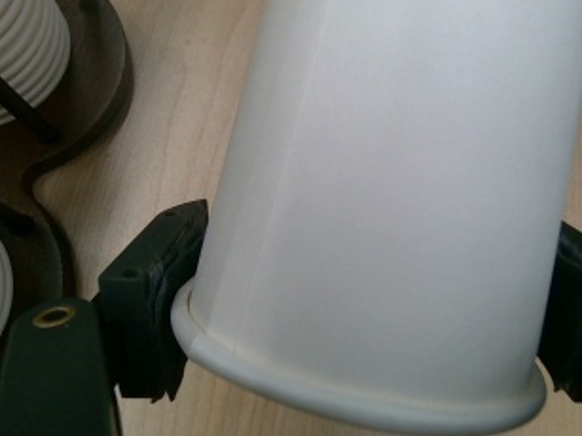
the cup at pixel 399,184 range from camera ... 5 centimeters
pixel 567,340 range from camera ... 7 centimeters
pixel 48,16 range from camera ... 16 centimeters
